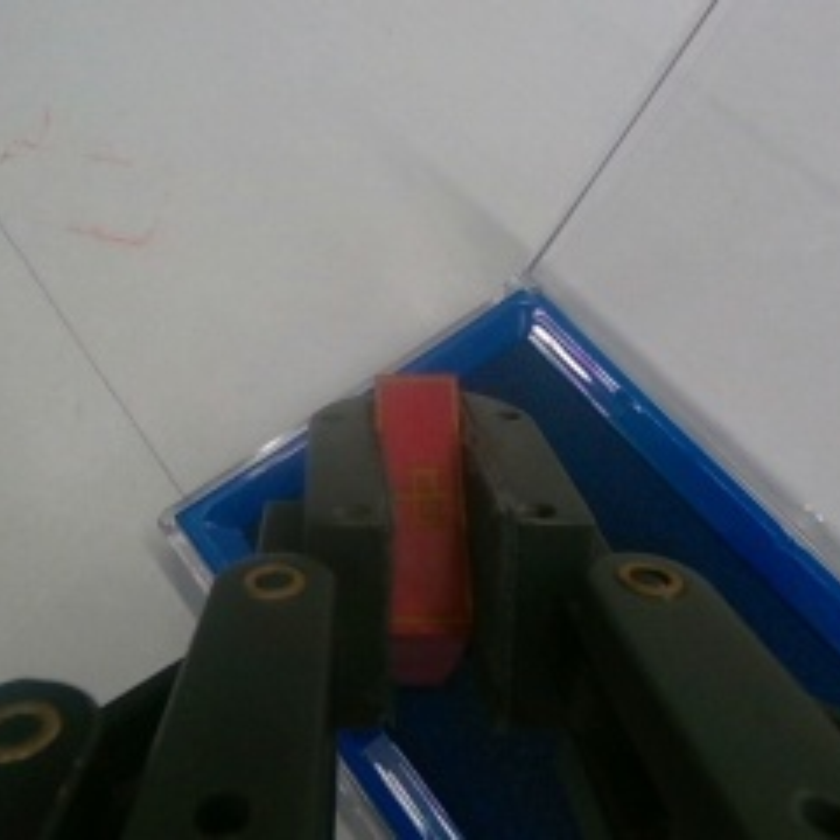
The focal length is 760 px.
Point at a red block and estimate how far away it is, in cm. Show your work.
Position in the image: (414, 400)
Edges: (416, 374), (432, 685)
Size in pixels = sqrt((432 - 416)^2 + (685 - 374)^2) = 311 px
Real size: about 4.4 cm
Depth = focal length * real size / size in pixels = 760 * 4.4 / 311 = 10.8 cm
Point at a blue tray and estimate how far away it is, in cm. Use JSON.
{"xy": [456, 778], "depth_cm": 11.1}
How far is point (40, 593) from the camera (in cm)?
13.6
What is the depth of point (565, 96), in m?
0.201
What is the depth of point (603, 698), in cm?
6.9
